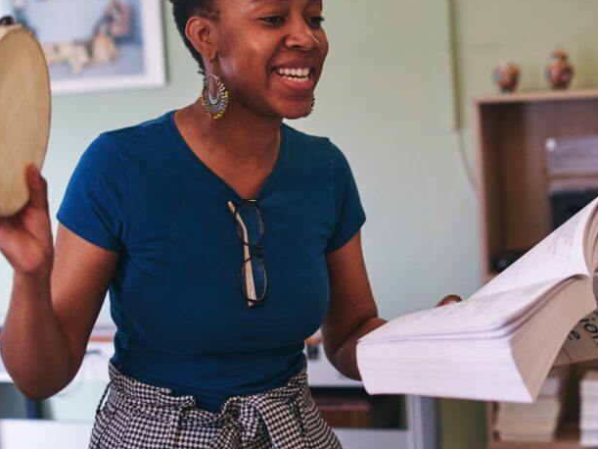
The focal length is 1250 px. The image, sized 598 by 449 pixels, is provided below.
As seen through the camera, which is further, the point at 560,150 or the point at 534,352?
the point at 560,150

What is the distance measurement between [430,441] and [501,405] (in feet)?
0.74

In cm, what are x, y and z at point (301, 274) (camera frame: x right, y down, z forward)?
(0, 6, 148)

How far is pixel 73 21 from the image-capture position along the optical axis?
4.03 m

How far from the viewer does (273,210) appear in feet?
4.88

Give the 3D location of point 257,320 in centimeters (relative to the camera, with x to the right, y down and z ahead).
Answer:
(-5, 11, 143)

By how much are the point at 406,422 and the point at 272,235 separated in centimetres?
252

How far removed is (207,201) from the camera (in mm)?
1440

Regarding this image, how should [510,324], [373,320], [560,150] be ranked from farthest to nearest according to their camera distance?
[560,150], [373,320], [510,324]

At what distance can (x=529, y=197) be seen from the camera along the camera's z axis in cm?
365

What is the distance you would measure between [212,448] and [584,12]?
2495 mm

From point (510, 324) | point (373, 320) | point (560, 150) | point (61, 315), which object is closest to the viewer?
point (510, 324)

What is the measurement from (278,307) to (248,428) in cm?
14

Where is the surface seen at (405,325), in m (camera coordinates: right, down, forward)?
(0.11, 0.10, 1.28)

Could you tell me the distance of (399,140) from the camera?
150 inches

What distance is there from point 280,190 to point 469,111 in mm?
2312

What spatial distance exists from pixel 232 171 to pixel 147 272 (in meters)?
0.16

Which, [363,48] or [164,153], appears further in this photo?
[363,48]

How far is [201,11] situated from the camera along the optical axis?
1478mm

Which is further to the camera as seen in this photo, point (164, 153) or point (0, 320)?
point (0, 320)

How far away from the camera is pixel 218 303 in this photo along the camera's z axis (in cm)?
141

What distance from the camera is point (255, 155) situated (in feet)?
4.92

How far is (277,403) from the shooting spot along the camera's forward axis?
1458 millimetres
